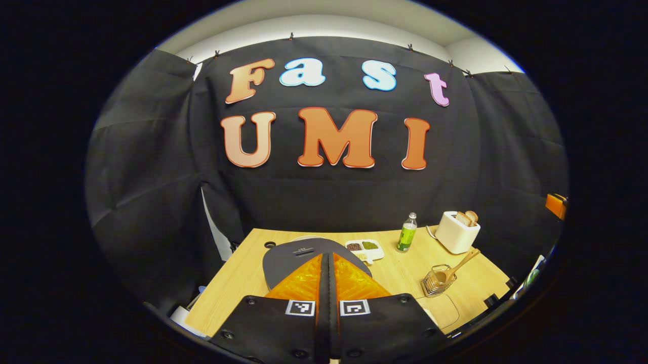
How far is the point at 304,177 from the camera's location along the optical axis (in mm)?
750

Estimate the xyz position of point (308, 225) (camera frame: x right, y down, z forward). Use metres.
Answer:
(-0.092, 0.251, 0.831)

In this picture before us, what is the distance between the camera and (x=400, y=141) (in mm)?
703

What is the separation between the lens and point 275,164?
0.735 metres

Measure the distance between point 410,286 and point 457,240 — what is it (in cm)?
31.2

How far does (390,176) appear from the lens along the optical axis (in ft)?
2.471

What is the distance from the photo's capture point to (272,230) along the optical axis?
0.818 m

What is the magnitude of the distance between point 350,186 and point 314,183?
16.9 centimetres

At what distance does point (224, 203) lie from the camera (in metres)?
0.915

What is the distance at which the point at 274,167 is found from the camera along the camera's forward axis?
73.9 centimetres

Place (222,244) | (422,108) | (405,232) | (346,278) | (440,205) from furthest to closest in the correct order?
(222,244), (440,205), (422,108), (405,232), (346,278)

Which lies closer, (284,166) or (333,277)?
(333,277)

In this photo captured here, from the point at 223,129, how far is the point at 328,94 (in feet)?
1.911

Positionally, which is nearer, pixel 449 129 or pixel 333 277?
pixel 333 277

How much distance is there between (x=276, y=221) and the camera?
0.844 metres

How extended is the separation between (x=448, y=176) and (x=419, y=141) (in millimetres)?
308

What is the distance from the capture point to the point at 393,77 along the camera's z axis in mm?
610

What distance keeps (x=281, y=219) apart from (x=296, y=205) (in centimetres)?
13.9

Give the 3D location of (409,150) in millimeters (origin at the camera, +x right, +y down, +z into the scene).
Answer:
(422, -190, 715)

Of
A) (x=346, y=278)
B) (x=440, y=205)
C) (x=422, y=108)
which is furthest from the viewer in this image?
(x=440, y=205)

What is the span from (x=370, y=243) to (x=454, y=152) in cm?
75.3

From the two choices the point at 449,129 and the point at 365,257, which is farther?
the point at 449,129

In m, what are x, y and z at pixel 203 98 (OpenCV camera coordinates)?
(-0.745, -0.595, 0.642)
